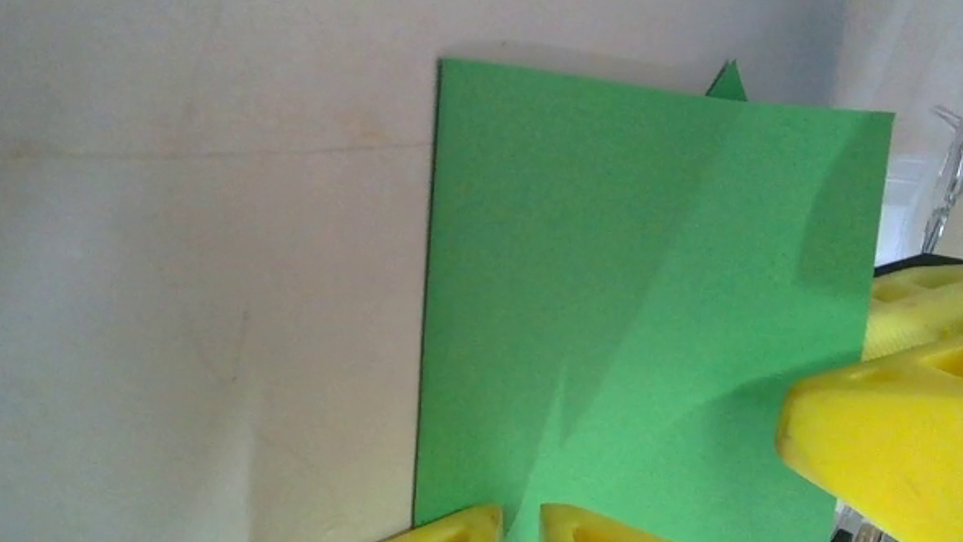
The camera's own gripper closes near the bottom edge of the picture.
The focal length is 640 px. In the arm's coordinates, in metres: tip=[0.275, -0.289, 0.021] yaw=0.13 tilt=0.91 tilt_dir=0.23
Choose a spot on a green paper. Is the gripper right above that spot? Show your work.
Green paper: at (640, 314)
Spot straight below the gripper: (512, 532)
Gap right in the picture ~ 0.028 m
Gap up in the picture ~ 0.027 m
Picture right, in the arm's axes = (cos(yaw), sin(yaw)) = (cos(0.13), sin(0.13)) = (0.992, 0.130)
Picture up, in the arm's axes = (-sin(yaw), cos(yaw)) = (-0.130, 0.992)
Move = gap right * picture right + gap up * picture up = 0.028 * (0.992, 0.130) + 0.027 * (-0.130, 0.992) = (0.024, 0.030) m
Target = tip + move = (0.275, -0.289) + (0.024, 0.030) = (0.299, -0.259) m
Distance to move = sqrt(0.024**2 + 0.030**2) = 0.038 m
Lined up (within 0.02 m)? 0.038 >= 0.02, so no
